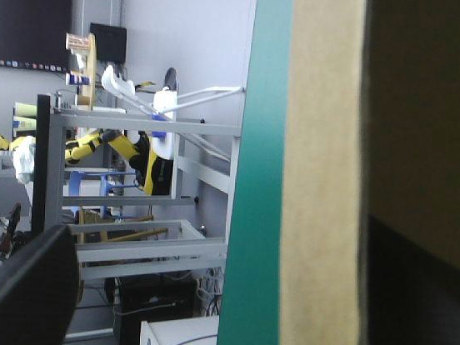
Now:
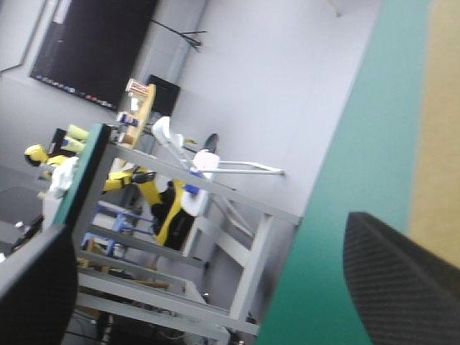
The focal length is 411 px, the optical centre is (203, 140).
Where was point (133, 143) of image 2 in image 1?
[91, 103]
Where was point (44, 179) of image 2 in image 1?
[8, 167]
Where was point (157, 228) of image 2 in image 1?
[141, 180]
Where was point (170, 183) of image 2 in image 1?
[141, 132]
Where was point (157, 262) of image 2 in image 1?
[151, 211]
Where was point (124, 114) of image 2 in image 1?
[71, 75]
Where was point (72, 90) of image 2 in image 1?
[15, 64]
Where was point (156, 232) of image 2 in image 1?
[141, 184]
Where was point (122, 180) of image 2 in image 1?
[91, 143]
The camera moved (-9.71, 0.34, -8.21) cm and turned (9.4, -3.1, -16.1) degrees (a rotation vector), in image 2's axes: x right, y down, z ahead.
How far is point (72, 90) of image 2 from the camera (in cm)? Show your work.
Same point in image 1: (15, 64)
Lens distortion: small
Without the rotation = (15, 64) rotated by (-9.4, 3.1, 16.1) degrees = (63, 89)
Shift in x = 63 - 72 = -9 px, too small to triangulate
Estimated depth ~ 601.7 cm
